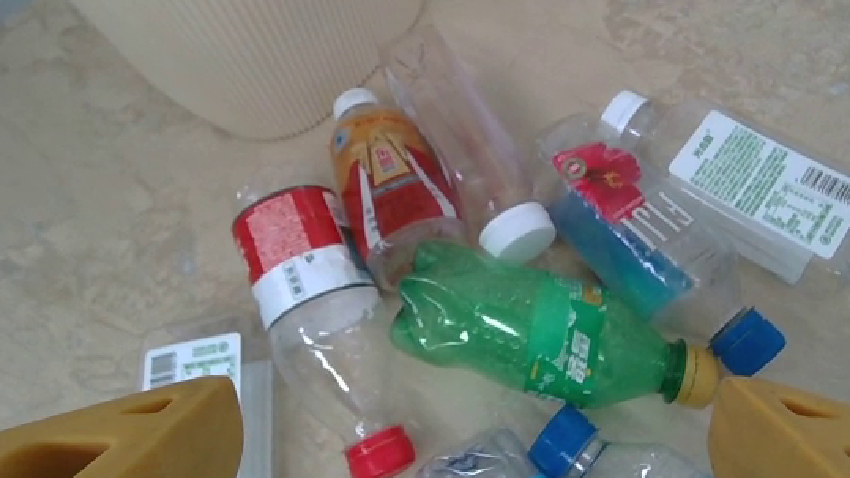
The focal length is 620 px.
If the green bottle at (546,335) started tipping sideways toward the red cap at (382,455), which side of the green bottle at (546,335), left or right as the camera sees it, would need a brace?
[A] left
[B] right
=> A
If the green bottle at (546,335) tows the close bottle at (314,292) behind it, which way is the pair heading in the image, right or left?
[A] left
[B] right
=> B
